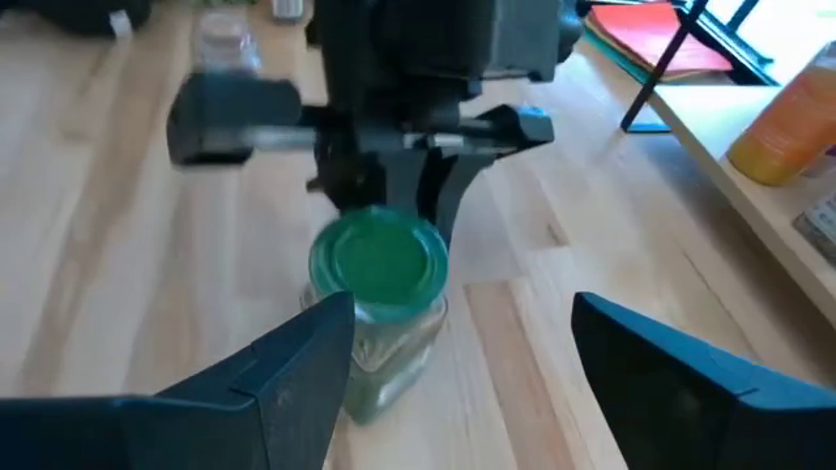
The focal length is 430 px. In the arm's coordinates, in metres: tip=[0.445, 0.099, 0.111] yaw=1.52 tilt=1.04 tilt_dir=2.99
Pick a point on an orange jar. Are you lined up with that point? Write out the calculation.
Orange jar: pixel (788, 137)
Spot straight below the gripper: (407, 431)
Gap right in the image ≈ 0.237 m
Gap up in the image ≈ 0.169 m
Image right, in the arm's axes = (cos(yaw), sin(yaw)) = (cos(1.52), sin(1.52)) = (0.051, 0.999)
Image up, in the arm's axes = (-sin(yaw), cos(yaw)) = (-0.999, 0.051)
Move = gap right × image right + gap up × image up = 0.237 × (0.051, 0.999) + 0.169 × (-0.999, 0.051) = (-0.157, 0.245) m
Goal = tip + move = (0.445, 0.099) + (-0.157, 0.245) = (0.288, 0.344) m
Distance to move = √((-0.157)² + 0.245²) = 0.291 m
Lined up (within 0.02 m)? 0.291 ≥ 0.02, so no
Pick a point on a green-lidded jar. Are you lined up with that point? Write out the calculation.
Green-lidded jar: pixel (379, 250)
Spot straight below the gripper: (407, 431)
Gap right in the image ≈ -0.023 m
Gap up in the image ≈ 0.045 m
Image right, in the arm's axes = (cos(yaw), sin(yaw)) = (cos(1.52), sin(1.52)) = (0.051, 0.999)
Image up, in the arm's axes = (-sin(yaw), cos(yaw)) = (-0.999, 0.051)
Move = gap right × image right + gap up × image up = -0.023 × (0.051, 0.999) + 0.045 × (-0.999, 0.051) = (-0.046, -0.021) m
Goal = tip + move = (0.445, 0.099) + (-0.046, -0.021) = (0.399, 0.078) m
Distance to move = √((-0.046)² + (-0.021)²) = 0.051 m
Lined up (within 0.02 m)? 0.051 ≥ 0.02, so no
